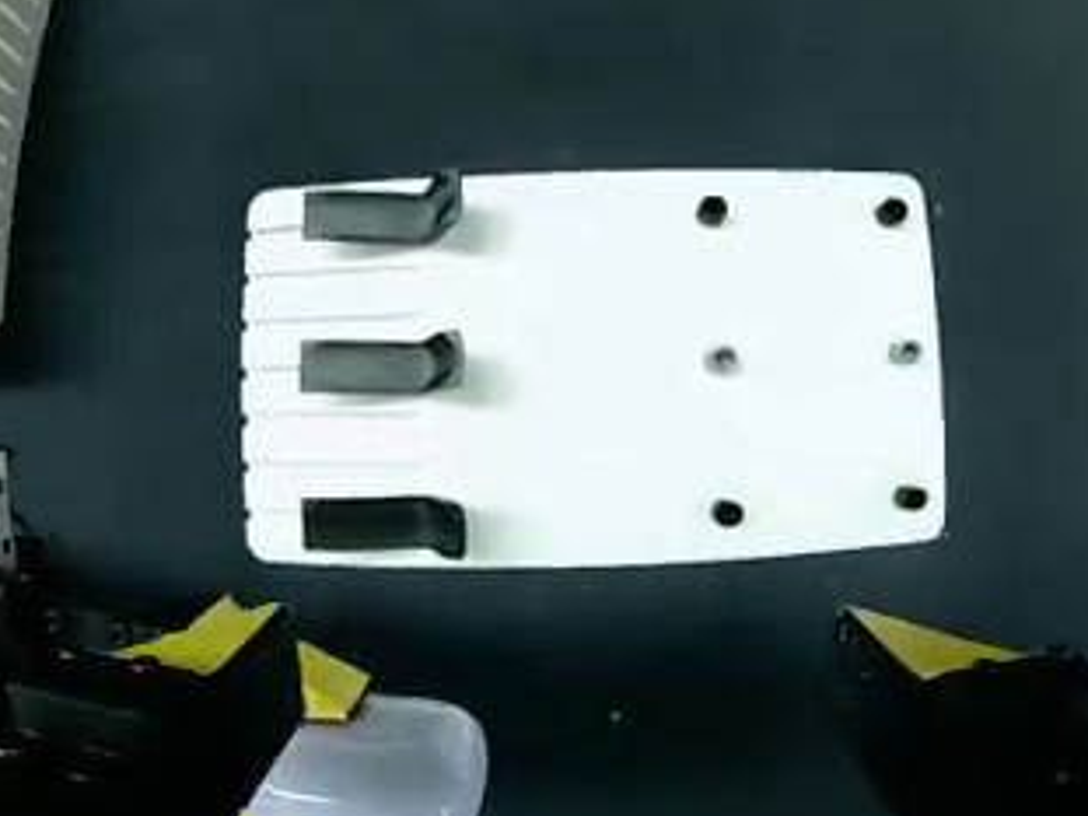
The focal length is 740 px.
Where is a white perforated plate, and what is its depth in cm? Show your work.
Location: (596, 432)
Endpoints: (594, 173), (594, 565)
Size in the image = 565 − 173 = 392 px
Physical size ≈ 16.0 cm
Distance from the camera = focal length × physical size ÷ size in the image = 740 × 16.0 ÷ 392 = 30.2 cm
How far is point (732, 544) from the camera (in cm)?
28.5
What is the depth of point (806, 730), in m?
0.28
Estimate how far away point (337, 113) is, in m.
0.32
